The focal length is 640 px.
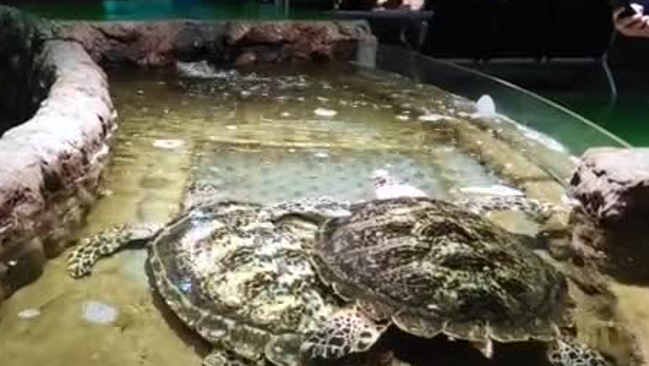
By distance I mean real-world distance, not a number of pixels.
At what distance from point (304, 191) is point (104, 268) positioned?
130 cm

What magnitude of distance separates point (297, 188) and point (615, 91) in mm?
5188

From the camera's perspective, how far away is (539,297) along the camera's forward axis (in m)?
2.20

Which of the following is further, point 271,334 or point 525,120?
point 525,120

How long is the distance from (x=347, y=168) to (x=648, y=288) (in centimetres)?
195

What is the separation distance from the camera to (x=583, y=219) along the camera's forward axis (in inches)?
120

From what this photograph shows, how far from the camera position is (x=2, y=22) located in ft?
23.5

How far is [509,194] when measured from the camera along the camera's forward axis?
3.77 meters

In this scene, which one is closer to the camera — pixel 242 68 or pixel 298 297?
pixel 298 297

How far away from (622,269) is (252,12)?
6.60m

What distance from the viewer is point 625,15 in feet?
8.40

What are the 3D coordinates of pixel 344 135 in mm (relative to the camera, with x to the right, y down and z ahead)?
(154, -361, 4861)

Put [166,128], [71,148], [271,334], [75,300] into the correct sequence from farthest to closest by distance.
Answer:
[166,128]
[71,148]
[75,300]
[271,334]

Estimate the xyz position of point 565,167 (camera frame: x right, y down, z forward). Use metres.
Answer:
(1.59, -0.10, 4.20)

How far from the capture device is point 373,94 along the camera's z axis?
6.23 meters

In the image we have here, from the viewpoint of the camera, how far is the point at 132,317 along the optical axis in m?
2.39

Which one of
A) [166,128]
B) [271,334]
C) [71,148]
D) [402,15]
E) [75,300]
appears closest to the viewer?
[271,334]

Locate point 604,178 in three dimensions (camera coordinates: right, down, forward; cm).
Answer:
(126, -2, 287)

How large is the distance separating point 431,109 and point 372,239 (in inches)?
140

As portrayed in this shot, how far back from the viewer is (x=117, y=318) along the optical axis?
238 cm

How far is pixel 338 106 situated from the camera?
5728 millimetres

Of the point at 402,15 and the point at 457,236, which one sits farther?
the point at 402,15

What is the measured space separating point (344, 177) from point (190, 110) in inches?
77.0
